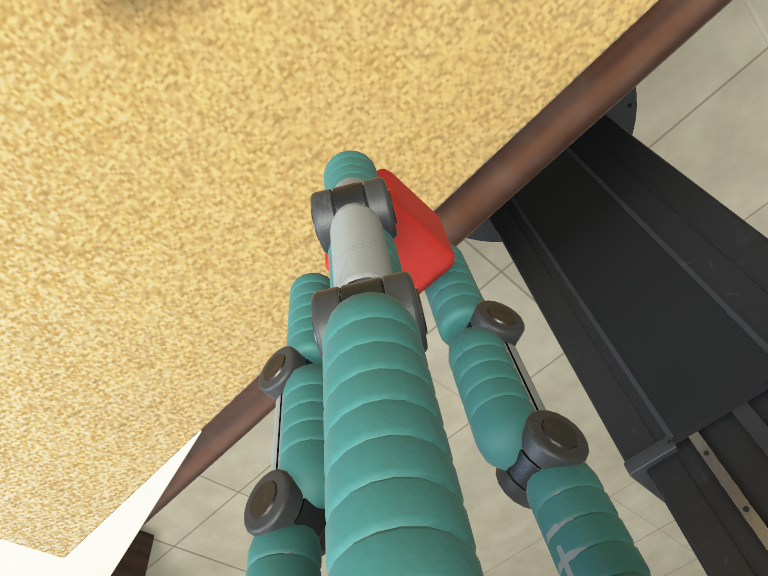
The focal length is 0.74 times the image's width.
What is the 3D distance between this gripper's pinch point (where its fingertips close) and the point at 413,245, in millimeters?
18

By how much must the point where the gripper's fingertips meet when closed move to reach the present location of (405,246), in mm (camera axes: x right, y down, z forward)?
(10, -5, -12)

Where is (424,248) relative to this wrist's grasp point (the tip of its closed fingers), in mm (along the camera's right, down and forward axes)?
(15, -5, -11)

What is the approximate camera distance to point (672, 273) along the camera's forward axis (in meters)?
0.681

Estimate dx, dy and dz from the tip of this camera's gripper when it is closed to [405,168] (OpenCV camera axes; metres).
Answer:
(0.020, -0.083, 0.251)

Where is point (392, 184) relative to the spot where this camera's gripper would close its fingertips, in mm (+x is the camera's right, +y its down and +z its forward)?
(6, -24, -6)

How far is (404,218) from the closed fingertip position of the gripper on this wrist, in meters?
0.023

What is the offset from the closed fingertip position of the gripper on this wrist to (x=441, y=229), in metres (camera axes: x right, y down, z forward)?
(0.022, -0.012, 0.003)

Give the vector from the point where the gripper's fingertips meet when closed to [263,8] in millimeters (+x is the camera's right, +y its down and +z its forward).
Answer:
(-71, -167, 179)

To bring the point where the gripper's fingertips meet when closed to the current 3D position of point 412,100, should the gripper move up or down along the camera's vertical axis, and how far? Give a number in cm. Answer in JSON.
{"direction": "up", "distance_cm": 12.4}

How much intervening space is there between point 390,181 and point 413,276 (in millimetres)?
29

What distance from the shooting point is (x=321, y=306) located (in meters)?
0.096

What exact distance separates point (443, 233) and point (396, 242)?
21mm

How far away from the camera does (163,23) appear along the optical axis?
353mm

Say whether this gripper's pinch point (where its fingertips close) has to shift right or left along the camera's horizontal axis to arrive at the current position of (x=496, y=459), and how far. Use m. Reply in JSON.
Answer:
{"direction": "right", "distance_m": 0.029}

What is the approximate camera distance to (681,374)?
603mm

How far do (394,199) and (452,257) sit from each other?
0.025 m

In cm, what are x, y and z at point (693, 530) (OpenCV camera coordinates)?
(28.1, 22.0, 51.8)

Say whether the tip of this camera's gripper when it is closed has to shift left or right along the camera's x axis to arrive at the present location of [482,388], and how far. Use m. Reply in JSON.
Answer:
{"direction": "right", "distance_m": 0.027}

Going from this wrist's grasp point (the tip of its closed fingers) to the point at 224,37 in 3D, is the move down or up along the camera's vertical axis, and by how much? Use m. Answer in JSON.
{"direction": "up", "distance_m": 0.152}
